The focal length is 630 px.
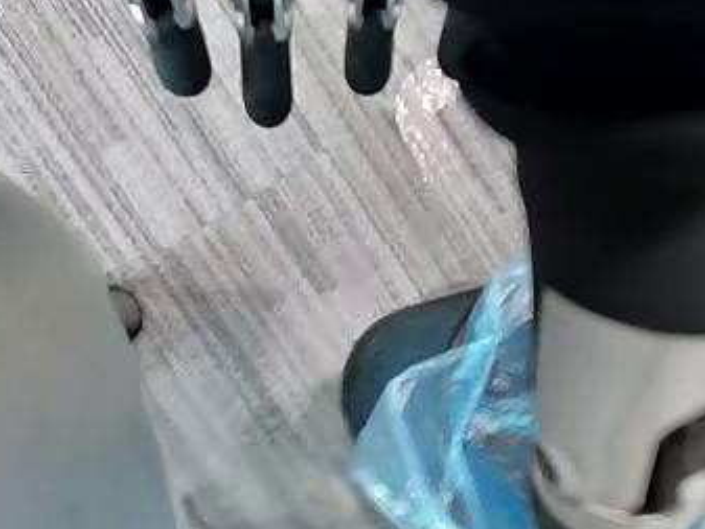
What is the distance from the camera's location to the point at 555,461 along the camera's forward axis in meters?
0.078

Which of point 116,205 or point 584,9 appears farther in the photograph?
point 116,205

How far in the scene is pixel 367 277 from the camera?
2.090 feet

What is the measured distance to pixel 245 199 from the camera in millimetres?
598

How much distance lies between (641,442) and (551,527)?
27 mm

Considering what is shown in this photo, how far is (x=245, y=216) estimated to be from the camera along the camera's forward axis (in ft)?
1.956

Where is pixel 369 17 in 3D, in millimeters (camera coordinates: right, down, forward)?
(4, -59, 149)

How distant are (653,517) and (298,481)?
1.794ft

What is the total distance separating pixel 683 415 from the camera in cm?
6.4

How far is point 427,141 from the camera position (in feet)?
2.237

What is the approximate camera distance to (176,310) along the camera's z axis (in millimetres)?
562

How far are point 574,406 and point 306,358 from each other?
54.3 cm

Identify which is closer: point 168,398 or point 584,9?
point 584,9

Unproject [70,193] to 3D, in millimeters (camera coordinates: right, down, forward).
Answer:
(-247, -63, 540)

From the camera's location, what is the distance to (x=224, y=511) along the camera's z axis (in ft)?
1.844

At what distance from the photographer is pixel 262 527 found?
57.3 centimetres

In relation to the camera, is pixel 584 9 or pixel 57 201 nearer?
pixel 584 9

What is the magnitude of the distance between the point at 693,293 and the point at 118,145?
1.872ft

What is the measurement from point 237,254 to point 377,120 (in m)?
0.210

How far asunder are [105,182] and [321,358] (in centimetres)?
25.7

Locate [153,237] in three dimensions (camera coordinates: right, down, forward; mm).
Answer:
(-179, -25, 562)
